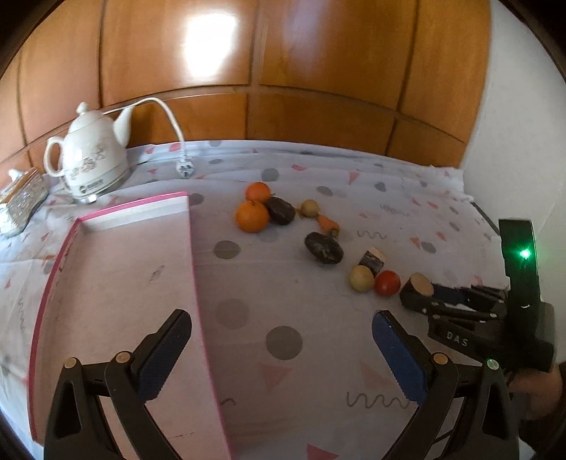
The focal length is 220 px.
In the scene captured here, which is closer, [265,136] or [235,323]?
[235,323]

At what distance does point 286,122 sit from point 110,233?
0.43 metres

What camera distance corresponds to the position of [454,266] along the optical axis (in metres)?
0.27

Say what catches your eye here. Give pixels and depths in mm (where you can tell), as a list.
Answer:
- patterned tin [23,200]
- pink-rimmed box [117,269]: 194 mm
- white kettle [93,159]
- red tomato [387,282]: 209 mm

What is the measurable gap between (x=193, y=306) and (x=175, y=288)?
2.9 cm

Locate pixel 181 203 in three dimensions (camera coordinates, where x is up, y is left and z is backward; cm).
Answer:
(5.7, 13.4, -26.7)

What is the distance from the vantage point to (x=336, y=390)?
0.14 metres

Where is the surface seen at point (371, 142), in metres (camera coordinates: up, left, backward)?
(0.283, -0.246, -0.504)

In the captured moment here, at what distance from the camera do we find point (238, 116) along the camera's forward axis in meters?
0.42

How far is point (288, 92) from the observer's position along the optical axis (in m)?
0.40

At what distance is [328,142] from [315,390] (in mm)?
525

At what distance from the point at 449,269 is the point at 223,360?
331mm

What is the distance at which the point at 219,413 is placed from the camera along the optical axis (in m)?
0.12

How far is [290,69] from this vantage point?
0.36 metres

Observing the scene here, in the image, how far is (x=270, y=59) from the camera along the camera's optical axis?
0.34m

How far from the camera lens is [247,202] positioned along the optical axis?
25.7cm

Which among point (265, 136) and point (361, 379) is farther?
point (265, 136)

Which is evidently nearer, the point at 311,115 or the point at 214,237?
the point at 214,237
